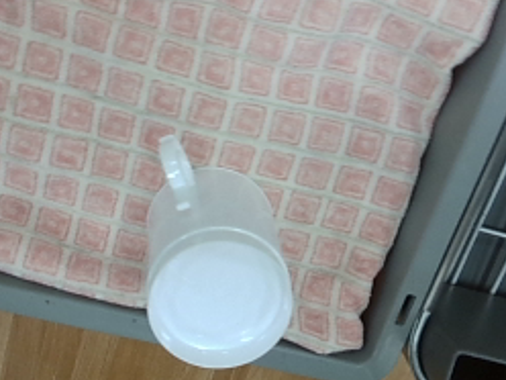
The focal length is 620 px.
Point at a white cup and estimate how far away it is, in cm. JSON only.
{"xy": [219, 282], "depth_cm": 27.7}
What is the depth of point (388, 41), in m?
0.329
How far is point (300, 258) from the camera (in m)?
0.362
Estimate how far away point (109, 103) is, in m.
0.329
